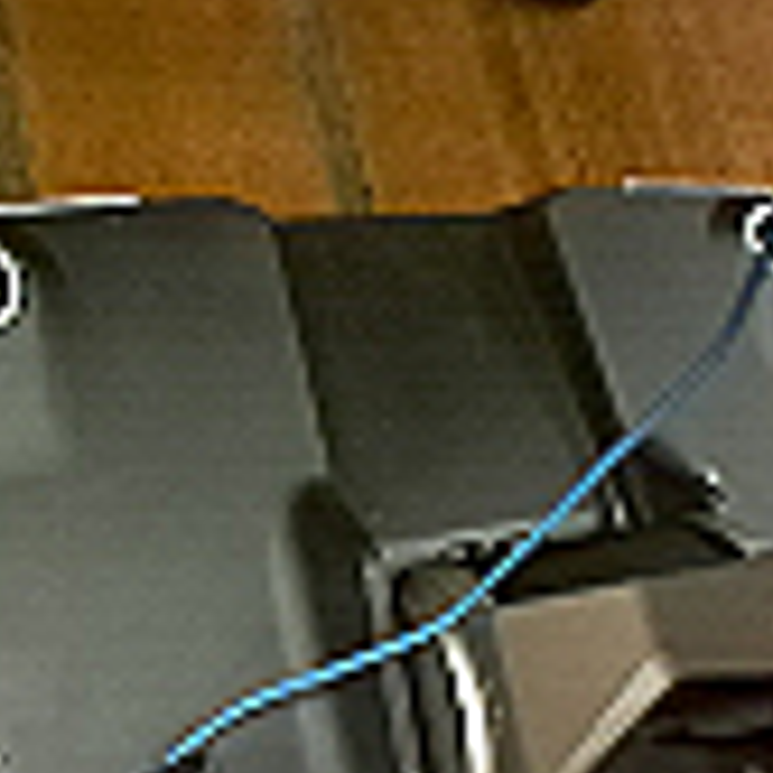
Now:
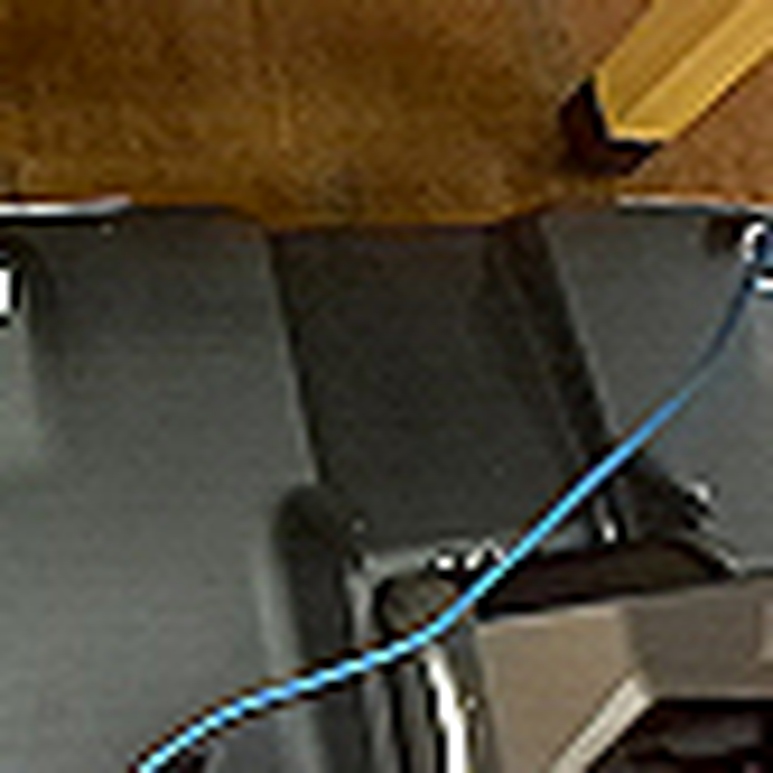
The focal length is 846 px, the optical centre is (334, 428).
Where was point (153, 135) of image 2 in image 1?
out of view
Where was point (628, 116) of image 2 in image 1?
out of view
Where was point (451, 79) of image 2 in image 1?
out of view
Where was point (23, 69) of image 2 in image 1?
out of view
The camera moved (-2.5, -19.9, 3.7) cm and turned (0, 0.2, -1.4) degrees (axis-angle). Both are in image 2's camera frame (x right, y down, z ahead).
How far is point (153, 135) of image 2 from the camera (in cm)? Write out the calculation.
Match in image 1: out of view, so can't triangulate
Depth by eye ≈ 81.3 cm
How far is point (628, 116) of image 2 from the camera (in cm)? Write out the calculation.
Match in image 1: out of view, so can't triangulate
Depth by eye ≈ 85.9 cm
